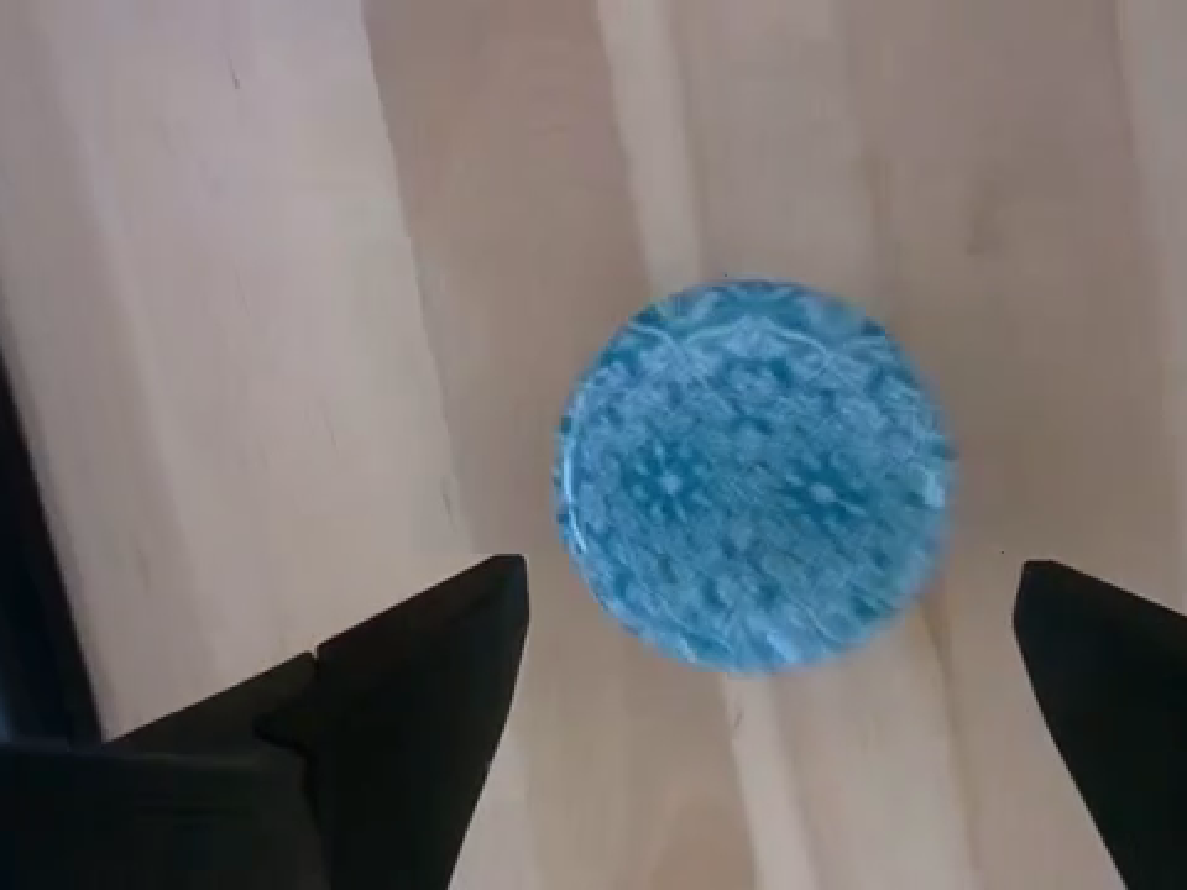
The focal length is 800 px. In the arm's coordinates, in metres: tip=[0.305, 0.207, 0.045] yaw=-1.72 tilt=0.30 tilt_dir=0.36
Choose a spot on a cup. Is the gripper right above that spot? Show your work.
Cup: pixel (753, 470)
Where the gripper would land: (773, 573)
Gap right in the picture ≈ -0.002 m
Gap up in the picture ≈ 0.016 m
Picture right, in the arm's axes = (cos(yaw), sin(yaw)) = (cos(-1.72), sin(-1.72)) = (-0.149, -0.989)
Picture up, in the arm's axes = (-sin(yaw), cos(yaw)) = (0.989, -0.149)
Move = gap right × picture right + gap up × picture up = -0.002 × (-0.149, -0.989) + 0.016 × (0.989, -0.149) = (0.016, 0.000) m
New position = tip + move = (0.305, 0.207) + (0.016, 0.000) = (0.321, 0.207) m
Distance to move = √(0.016² + 0.000²) = 0.016 m
Lined up (within 0.02 m)? 0.016 < 0.02, so yes
